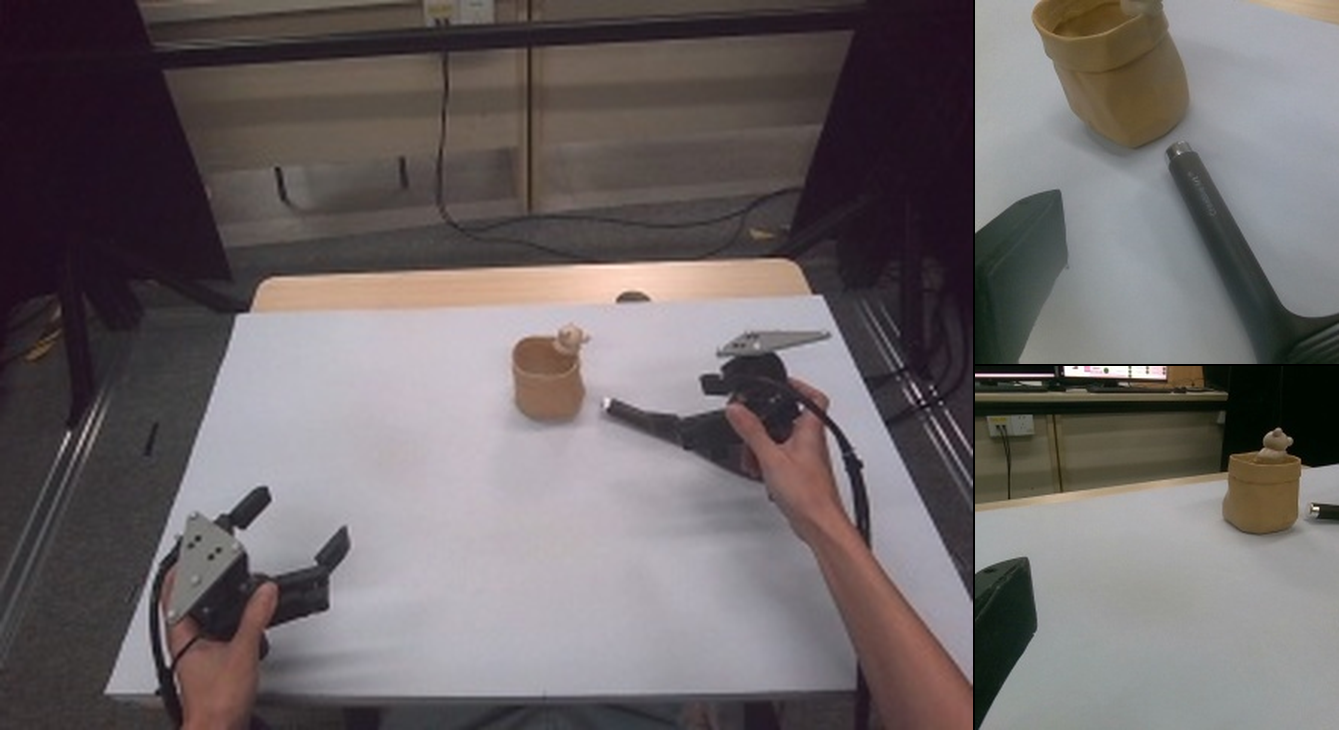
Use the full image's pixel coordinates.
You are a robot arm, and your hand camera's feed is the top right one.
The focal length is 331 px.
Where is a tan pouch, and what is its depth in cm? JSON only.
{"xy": [1113, 72], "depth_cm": 17.2}
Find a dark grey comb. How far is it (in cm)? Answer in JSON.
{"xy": [1241, 266], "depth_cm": 15.1}
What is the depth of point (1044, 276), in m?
0.080
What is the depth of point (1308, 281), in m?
0.152
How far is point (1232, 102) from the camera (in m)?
0.229
